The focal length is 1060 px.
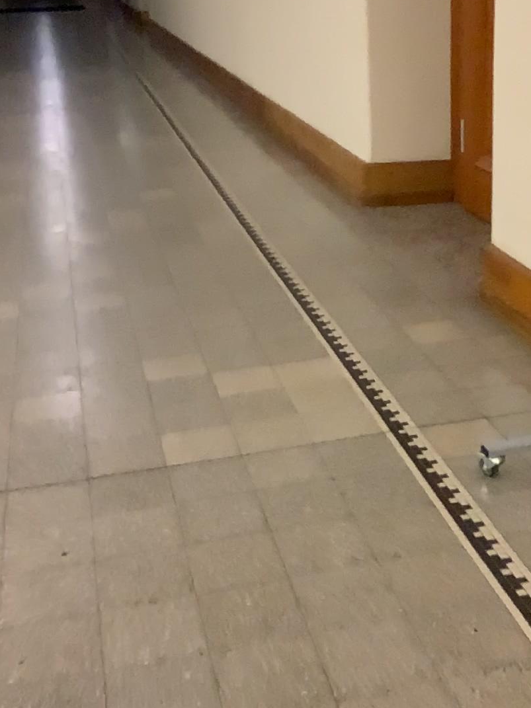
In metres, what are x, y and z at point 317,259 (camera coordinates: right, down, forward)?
(0.21, -0.39, 4.39)

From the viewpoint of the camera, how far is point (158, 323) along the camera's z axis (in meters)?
3.77

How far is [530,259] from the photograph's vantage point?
3584 millimetres

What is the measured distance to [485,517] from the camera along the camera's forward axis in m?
2.44

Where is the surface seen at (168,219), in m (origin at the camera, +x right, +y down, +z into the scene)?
(-0.45, -0.63, 4.97)

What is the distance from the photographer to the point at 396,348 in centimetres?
345

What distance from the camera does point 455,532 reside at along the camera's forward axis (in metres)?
2.39

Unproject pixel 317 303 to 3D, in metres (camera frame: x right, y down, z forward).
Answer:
(0.19, -0.18, 3.89)

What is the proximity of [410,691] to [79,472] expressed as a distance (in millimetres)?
1170

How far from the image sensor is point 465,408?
299cm

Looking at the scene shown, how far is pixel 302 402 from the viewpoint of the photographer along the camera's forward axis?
3099 mm

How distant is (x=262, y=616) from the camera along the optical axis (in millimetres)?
2157

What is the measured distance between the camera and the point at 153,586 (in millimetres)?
2276
